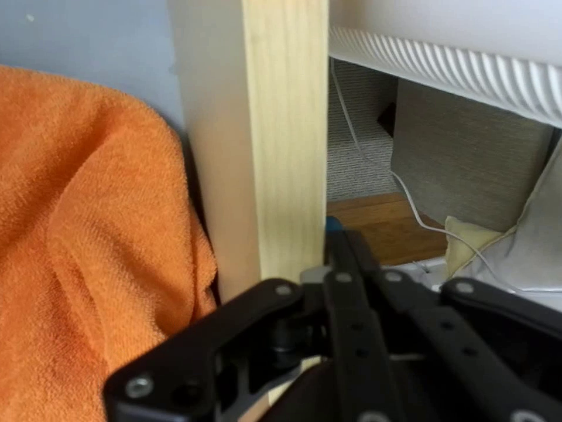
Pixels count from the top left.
<question>From this vantage point, how far off is the point at [239, 228]?
1. 0.179 m 2. 0.392 m</question>
<answer>1.</answer>
<question>From the camera, how far is the point at [382, 37]?
1. 0.306 m 2. 0.150 m</question>
<answer>1.</answer>
<question>What's the 3D distance the point at [356, 31] to the point at [382, 37]?
1. 0.035 m 2. 0.020 m</question>
<answer>1.</answer>
<question>How far does the camera sit from the point at [136, 95]?
1. 0.279 m 2. 0.501 m</question>
<answer>1.</answer>
